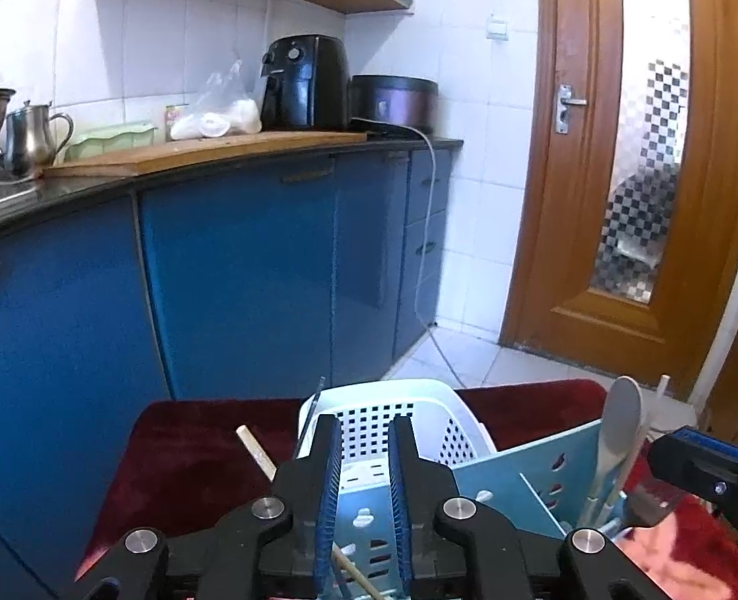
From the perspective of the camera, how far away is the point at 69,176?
1.655 feet

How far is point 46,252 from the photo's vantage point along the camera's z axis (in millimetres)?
378

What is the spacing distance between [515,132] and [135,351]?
1362 mm

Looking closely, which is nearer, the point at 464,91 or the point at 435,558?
the point at 435,558

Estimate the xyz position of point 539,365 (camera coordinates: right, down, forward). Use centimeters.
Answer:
(66.8, 25.3, 151.9)

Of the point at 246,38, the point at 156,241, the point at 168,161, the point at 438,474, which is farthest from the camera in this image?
the point at 246,38

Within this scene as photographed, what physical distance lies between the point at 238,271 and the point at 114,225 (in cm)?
25.9

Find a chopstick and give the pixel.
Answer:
(360,578)

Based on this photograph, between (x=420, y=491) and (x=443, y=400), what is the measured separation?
254mm

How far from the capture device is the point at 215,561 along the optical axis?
0.061 meters

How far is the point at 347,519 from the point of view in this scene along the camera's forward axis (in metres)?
0.179

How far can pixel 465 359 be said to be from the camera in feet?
5.086

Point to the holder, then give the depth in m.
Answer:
[532, 472], 0.211 m

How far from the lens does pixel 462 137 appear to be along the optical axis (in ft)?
4.742

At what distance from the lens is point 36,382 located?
15.36 inches

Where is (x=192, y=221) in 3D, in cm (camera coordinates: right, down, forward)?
(-26.1, -11.9, 57.4)

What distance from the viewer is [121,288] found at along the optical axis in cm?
49.2

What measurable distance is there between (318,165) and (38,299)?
0.578 meters

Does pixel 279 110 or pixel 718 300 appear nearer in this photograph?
pixel 279 110

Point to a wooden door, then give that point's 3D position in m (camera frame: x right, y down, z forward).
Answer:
(633, 128), at (0.899, -0.595, 1.126)
